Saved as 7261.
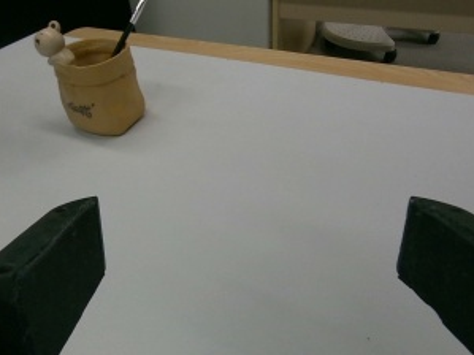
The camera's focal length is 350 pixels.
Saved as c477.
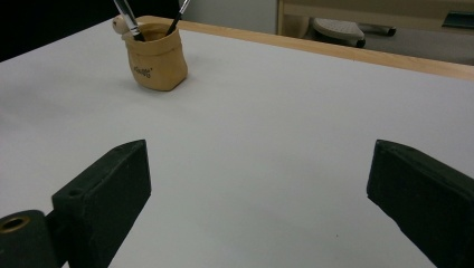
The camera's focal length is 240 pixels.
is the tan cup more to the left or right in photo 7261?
left
